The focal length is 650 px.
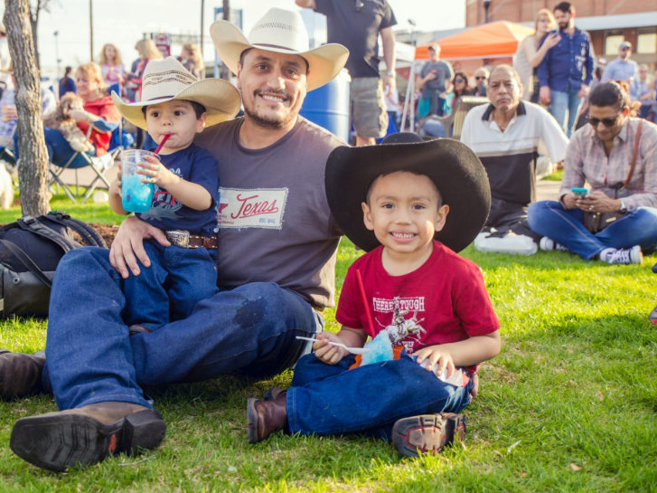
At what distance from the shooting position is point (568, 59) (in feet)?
28.7

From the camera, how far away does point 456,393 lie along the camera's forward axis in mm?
2283

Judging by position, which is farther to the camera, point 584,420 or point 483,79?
point 483,79

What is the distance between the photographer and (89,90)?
896 centimetres

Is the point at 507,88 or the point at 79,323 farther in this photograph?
the point at 507,88

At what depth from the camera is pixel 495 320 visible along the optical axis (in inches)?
92.9

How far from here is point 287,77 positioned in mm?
2815

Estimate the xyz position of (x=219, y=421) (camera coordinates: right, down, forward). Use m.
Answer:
(-0.41, 0.65, 2.44)

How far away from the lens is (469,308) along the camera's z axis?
7.62 feet

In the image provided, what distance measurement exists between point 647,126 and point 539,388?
3.35 meters

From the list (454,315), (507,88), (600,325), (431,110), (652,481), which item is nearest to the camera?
(652,481)

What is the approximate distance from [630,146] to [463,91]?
8.64m

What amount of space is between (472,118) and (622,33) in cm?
2767

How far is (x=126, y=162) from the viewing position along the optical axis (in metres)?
2.37

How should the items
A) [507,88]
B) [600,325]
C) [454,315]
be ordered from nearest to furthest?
[454,315], [600,325], [507,88]

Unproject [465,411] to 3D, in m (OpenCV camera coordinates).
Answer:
(0.53, 0.63, 2.56)

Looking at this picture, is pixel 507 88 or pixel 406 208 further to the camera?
pixel 507 88

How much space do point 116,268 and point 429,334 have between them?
122 cm

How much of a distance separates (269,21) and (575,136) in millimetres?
3630

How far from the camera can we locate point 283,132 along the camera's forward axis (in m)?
2.88

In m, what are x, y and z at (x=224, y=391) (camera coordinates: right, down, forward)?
(-0.44, 0.61, 2.75)

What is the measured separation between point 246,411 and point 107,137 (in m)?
6.83

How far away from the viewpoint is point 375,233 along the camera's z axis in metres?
2.46
